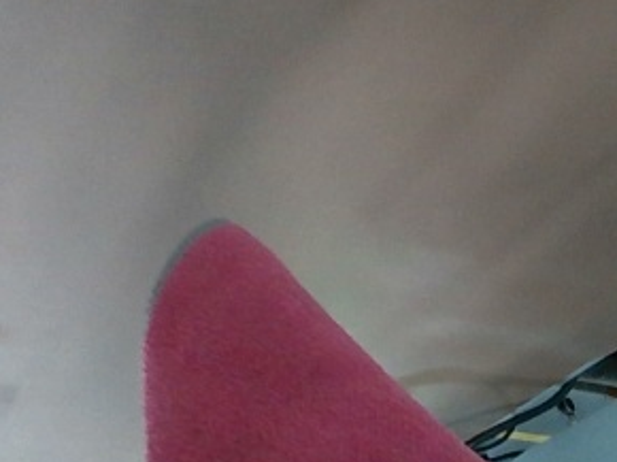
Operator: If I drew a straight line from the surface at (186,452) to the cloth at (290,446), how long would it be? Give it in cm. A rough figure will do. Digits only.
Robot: 3
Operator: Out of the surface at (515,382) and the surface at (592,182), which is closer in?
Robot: surface at (592,182)
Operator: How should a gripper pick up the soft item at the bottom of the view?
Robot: Pinch it gently near its rounded corner and lift slowly so it doesn't slip.
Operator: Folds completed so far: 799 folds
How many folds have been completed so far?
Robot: 799 folds
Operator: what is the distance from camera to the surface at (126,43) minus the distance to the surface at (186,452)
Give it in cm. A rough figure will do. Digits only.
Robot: 28
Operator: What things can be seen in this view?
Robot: Pinkish-red fabric, a pale greyish surface, dark cables
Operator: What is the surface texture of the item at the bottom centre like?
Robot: It looks soft and fuzzy, with a short, plush nap.
